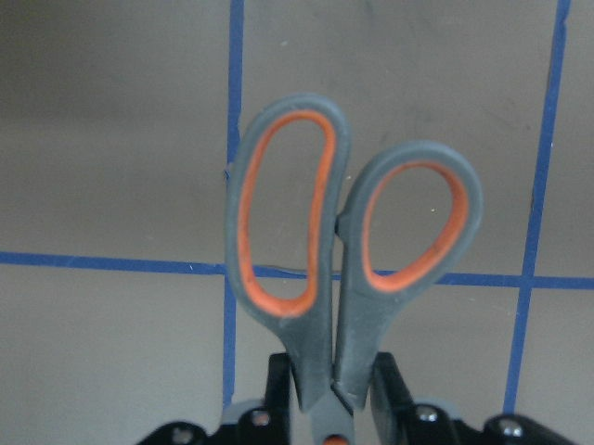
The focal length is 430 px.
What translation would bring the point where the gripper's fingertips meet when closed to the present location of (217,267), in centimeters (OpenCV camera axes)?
(-7.7, -2.3, 18.5)

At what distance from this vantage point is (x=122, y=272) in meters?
0.346

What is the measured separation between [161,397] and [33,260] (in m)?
0.154

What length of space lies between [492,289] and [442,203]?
0.083 m

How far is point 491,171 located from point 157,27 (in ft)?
0.898

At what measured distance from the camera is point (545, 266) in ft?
1.135

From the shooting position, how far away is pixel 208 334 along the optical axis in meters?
0.355

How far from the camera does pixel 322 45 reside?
31.8 centimetres

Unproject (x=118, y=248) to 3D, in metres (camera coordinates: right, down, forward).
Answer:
(-0.143, 0.020, 0.343)

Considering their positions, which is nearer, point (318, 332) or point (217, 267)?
point (318, 332)

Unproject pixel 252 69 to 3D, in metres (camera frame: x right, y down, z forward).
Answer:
(-0.034, -0.115, 0.321)

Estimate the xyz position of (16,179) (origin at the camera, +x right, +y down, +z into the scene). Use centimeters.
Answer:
(-21.9, -3.5, 33.3)

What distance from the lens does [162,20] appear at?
315 mm

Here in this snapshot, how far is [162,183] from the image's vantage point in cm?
33.4

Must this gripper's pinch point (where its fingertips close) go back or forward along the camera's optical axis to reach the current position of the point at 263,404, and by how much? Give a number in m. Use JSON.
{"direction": "back", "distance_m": 0.038}

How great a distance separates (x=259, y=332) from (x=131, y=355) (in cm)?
10.9

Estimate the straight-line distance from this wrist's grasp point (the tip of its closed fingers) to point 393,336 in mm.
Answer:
208

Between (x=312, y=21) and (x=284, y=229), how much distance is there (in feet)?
0.512

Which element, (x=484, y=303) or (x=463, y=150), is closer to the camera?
(x=463, y=150)

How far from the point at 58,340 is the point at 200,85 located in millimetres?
239

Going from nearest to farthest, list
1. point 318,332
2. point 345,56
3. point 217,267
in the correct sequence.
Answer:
point 318,332 < point 345,56 < point 217,267

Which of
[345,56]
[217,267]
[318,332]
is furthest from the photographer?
[217,267]

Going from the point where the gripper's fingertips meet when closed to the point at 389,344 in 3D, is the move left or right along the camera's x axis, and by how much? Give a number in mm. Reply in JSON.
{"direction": "right", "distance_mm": 63}

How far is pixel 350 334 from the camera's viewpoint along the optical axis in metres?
0.142

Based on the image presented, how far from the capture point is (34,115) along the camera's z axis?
0.325 metres

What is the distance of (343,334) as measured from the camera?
0.143m

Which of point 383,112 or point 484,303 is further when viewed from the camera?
point 484,303
